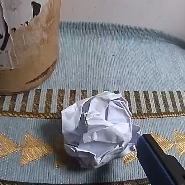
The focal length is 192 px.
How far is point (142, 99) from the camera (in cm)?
17.5
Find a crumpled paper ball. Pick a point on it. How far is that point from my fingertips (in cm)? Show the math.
Where the fingertips would meet: at (66, 133), depth ≈ 13.1 cm
Crumpled paper ball: at (100, 129), depth ≈ 10.8 cm
Forward = object depth - fingertip depth = 10.8 - 13.1 = -2.3 cm
Right of the fingertips ≈ 2.0 cm
Down from the fingertips ≈ -0.8 cm
Distance = sqrt(forward^2 + right^2 + down^2) = sqrt((-2.3)^2 + 2.0^2 + (-0.8)^2) = 3.2 cm
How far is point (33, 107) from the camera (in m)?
0.164
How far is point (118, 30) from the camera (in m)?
0.223
